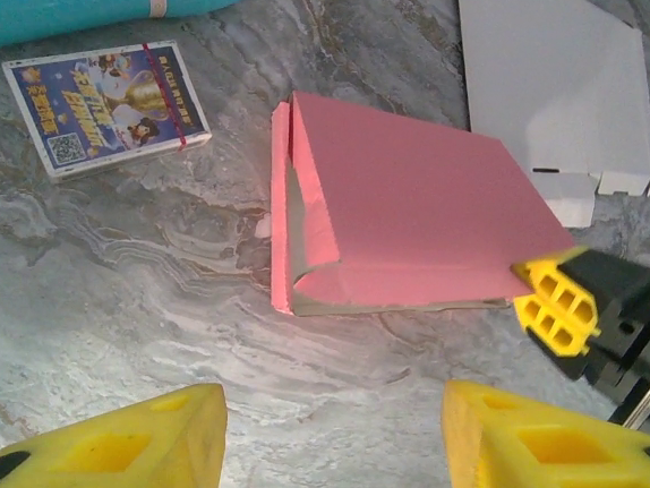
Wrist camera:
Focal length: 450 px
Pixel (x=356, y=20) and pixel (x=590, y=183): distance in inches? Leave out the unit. 11.8
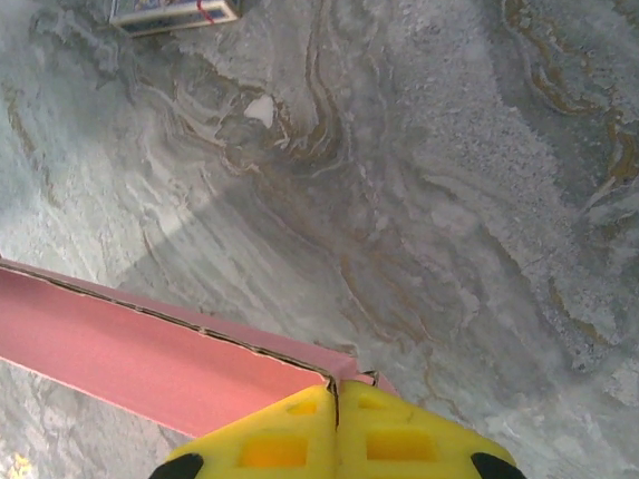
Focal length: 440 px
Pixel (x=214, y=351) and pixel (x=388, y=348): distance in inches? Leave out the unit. 5.6
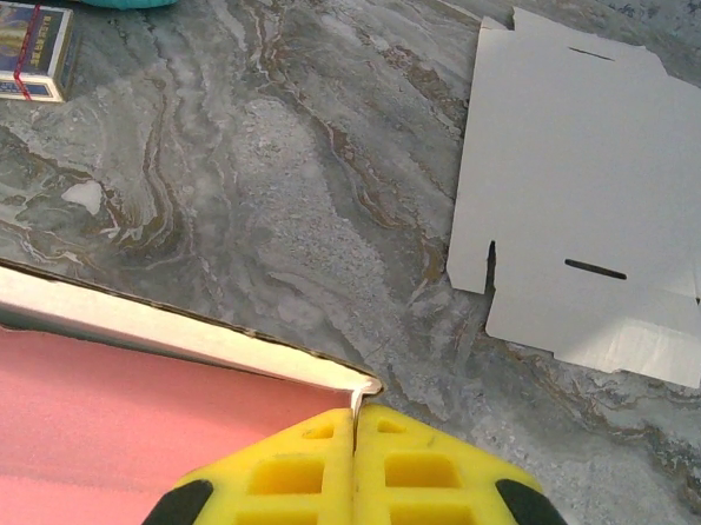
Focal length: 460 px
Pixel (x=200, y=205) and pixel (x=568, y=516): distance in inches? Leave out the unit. 9.9
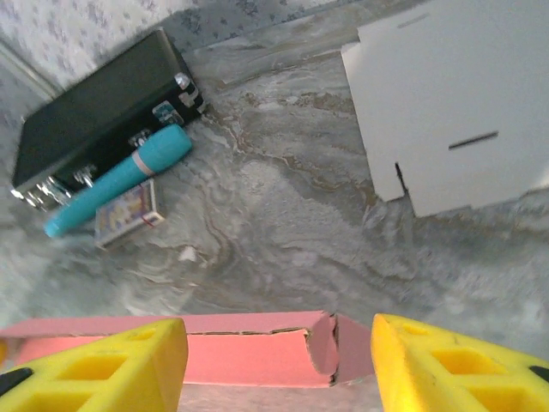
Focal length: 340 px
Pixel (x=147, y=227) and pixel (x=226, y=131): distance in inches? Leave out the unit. 6.4
